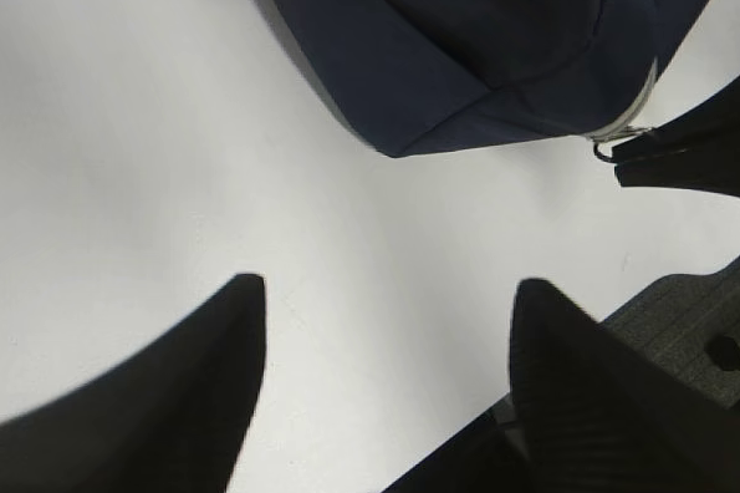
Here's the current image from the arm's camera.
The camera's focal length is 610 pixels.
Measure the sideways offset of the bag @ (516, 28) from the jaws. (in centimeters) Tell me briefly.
About 4.0 centimeters right.
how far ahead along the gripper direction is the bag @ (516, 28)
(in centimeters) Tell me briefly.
Roughly 10.8 centimeters ahead of the tips.
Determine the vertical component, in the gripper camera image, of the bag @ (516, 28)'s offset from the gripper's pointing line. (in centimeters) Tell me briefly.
Around 5.4 centimeters up, I think.
